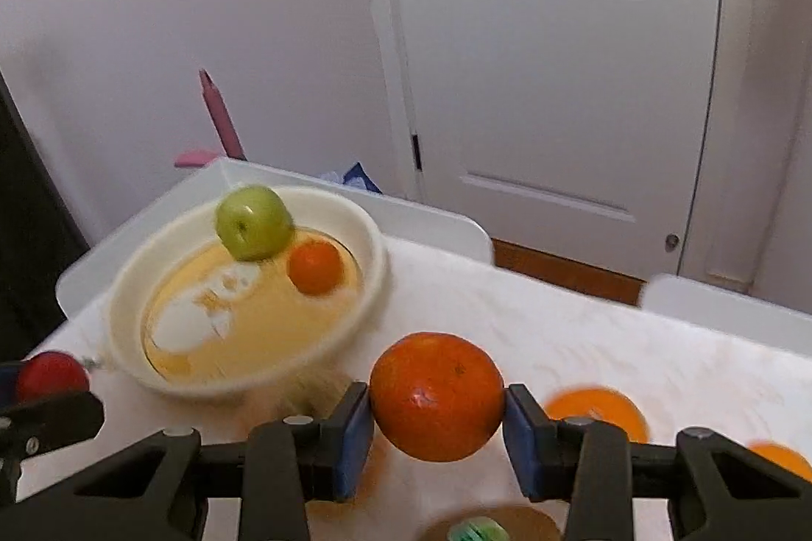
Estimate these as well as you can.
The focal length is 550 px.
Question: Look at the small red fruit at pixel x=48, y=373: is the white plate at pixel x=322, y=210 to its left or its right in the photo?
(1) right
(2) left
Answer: (1) right

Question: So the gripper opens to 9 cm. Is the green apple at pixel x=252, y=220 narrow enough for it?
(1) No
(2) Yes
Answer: (2) Yes

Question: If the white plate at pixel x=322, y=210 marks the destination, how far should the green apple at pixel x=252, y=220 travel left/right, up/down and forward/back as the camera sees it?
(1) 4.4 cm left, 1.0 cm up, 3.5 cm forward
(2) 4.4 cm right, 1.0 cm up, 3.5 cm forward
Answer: (2) 4.4 cm right, 1.0 cm up, 3.5 cm forward

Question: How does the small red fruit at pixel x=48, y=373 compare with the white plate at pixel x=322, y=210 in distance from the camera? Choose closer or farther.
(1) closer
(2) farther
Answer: (1) closer

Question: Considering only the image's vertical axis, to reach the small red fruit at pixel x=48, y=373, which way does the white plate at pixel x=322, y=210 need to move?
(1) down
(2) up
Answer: (1) down

